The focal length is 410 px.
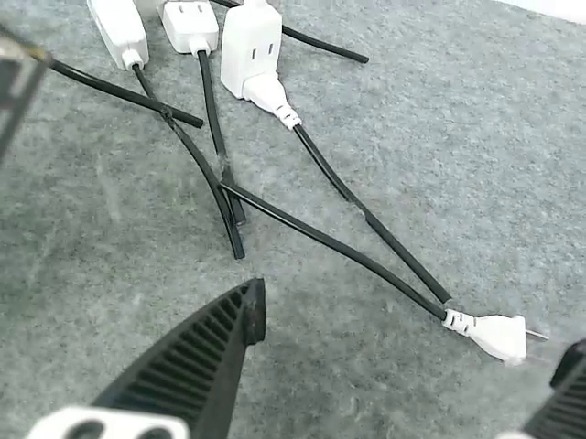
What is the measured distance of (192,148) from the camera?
0.215 meters

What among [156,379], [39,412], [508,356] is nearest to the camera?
[156,379]

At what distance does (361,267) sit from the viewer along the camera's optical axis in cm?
20.2

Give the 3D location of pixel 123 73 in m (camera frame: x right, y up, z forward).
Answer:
(-0.100, 0.083, 0.234)

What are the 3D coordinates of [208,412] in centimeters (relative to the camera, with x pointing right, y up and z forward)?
(-1.8, -3.8, 8.2)

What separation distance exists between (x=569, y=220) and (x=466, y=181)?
2.61 inches

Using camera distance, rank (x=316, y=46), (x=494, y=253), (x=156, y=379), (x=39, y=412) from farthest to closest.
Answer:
(x=316, y=46)
(x=494, y=253)
(x=39, y=412)
(x=156, y=379)

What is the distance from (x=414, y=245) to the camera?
8.50 inches

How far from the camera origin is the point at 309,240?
20.4cm

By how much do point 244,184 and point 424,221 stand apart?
0.099 metres

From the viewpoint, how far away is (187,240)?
0.628 feet

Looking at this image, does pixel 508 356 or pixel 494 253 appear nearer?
pixel 508 356

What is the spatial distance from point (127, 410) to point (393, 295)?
5.63 inches

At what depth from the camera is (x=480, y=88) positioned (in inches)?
11.56

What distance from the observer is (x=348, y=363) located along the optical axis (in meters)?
0.178

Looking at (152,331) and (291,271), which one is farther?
(291,271)

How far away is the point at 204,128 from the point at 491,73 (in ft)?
0.709

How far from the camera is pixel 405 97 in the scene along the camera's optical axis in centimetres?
27.2

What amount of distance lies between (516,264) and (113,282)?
7.93 inches

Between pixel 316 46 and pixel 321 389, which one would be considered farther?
pixel 316 46

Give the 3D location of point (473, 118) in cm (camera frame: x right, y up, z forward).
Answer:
(11.5, 6.8, 27.6)

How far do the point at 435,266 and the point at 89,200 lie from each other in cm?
17.1

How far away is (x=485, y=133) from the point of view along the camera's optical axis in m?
0.271
